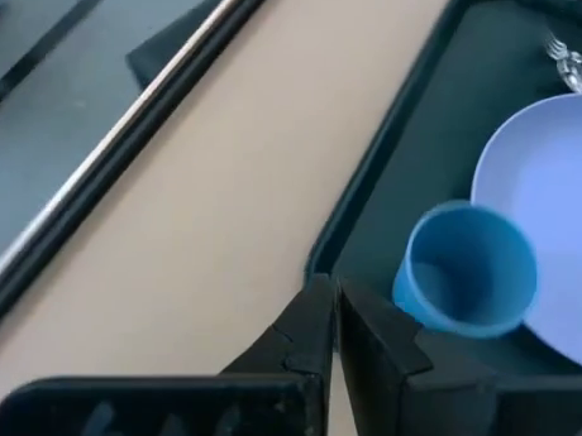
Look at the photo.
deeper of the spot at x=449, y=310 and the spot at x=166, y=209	the spot at x=166, y=209
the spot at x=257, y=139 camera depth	43.5cm
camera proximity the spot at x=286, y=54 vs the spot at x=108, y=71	the spot at x=286, y=54
